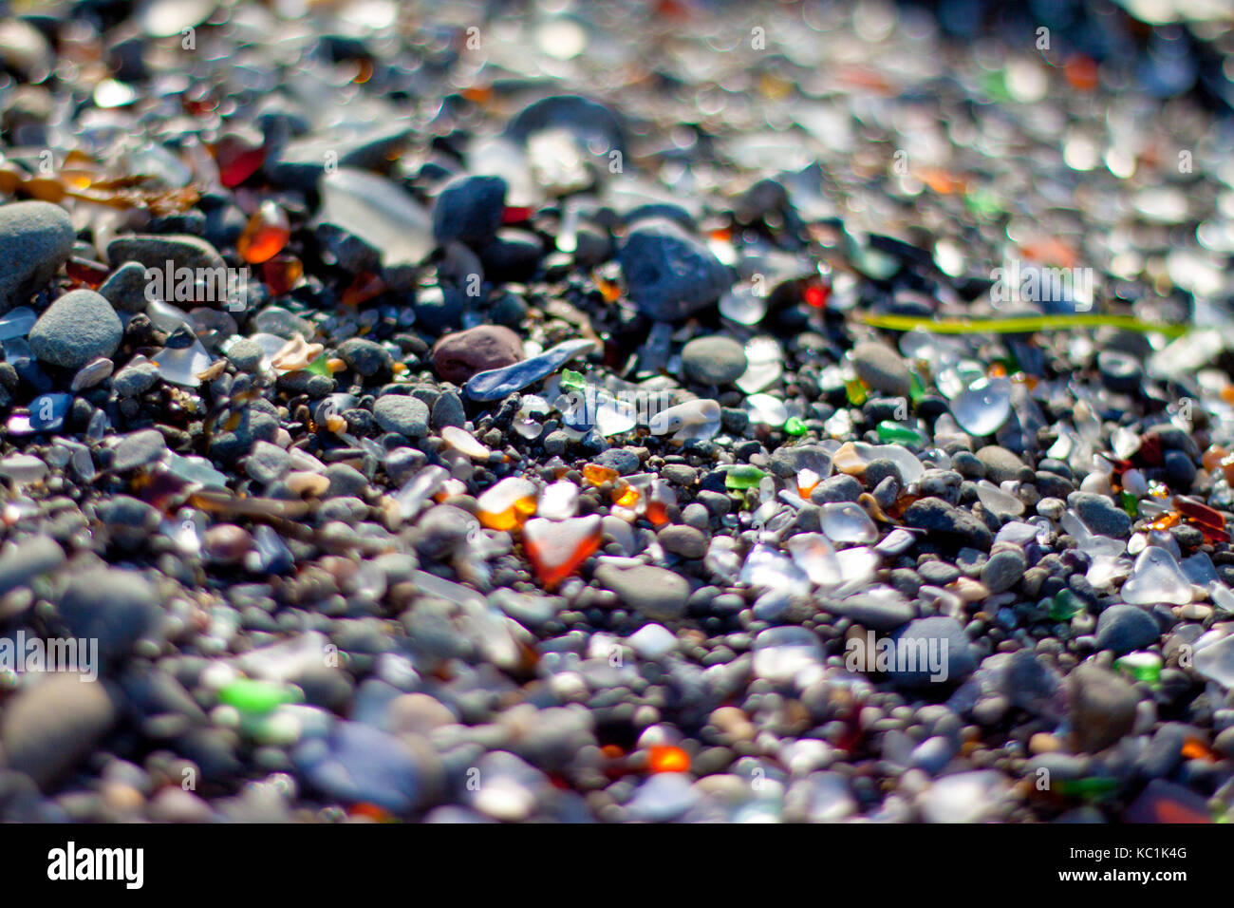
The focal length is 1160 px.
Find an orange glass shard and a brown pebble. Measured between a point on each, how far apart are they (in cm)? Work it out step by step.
Orange glass shard: pixel (560, 546), depth ≈ 17.8 cm
Brown pebble: pixel (476, 352), depth ≈ 20.3 cm
Offset in the image plane ≈ 3.6 cm
Depth offset = 20.3 - 17.8 = 2.5 cm
Straight-line distance = sqrt(offset in the image plane^2 + depth offset^2) = sqrt(3.6^2 + 2.5^2) = 4.4 cm
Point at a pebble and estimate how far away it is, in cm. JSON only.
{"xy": [362, 767], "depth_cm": 15.0}
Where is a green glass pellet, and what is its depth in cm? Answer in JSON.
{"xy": [255, 695], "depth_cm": 15.3}
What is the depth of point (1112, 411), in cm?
22.0
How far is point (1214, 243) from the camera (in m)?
0.269
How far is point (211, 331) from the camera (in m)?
0.201
